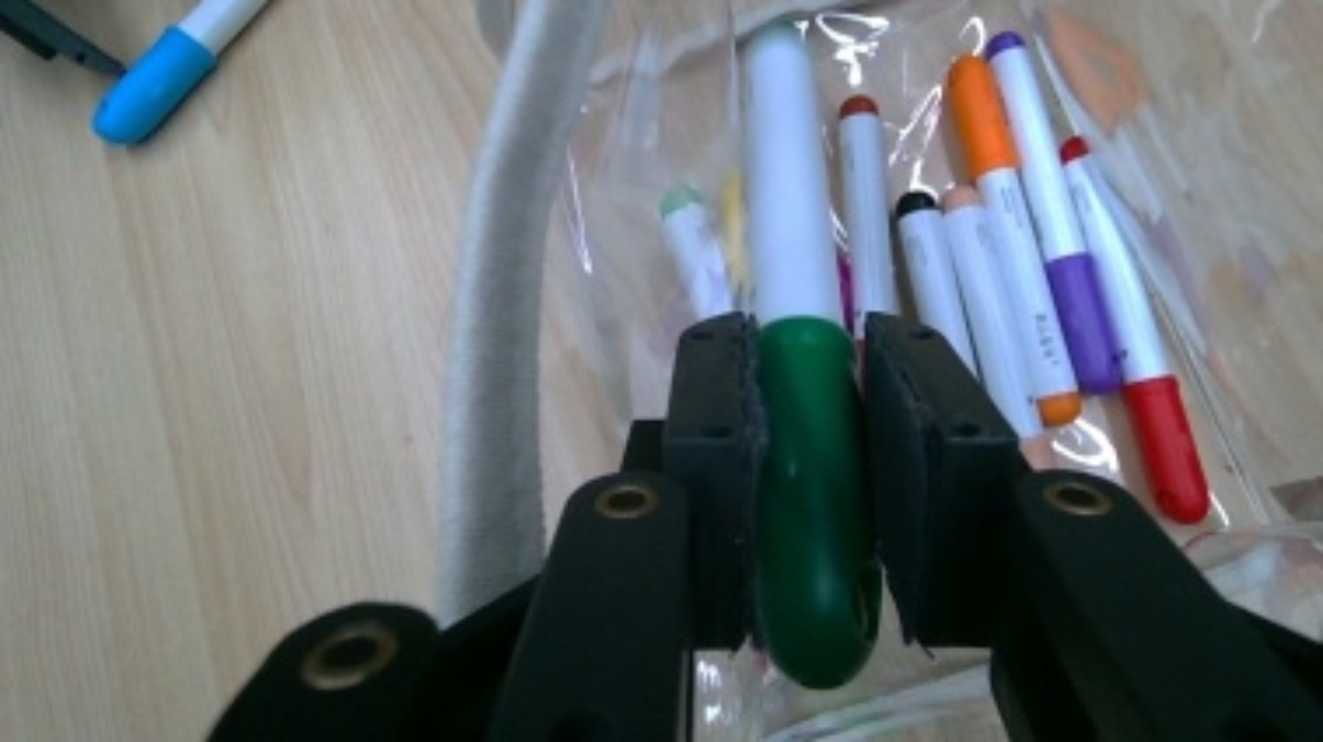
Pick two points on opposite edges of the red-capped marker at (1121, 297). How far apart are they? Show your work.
True size ≈ 13.5 cm
Edges: (1073, 138), (1190, 523)
Size in the image = √((1190 − 1073)² + (523 − 138)²) = 402 px
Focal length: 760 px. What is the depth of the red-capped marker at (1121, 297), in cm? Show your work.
Distance = focal length × true size / size in the image = 760 × 13.5 / 402 = 25.5 cm
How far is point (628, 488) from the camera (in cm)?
7.3
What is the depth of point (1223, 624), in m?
0.054
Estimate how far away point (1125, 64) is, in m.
0.290
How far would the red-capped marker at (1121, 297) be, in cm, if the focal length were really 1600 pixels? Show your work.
Distance = focal length × true size / size in the image = 1600 × 13.5 / 402 = 53.7 cm
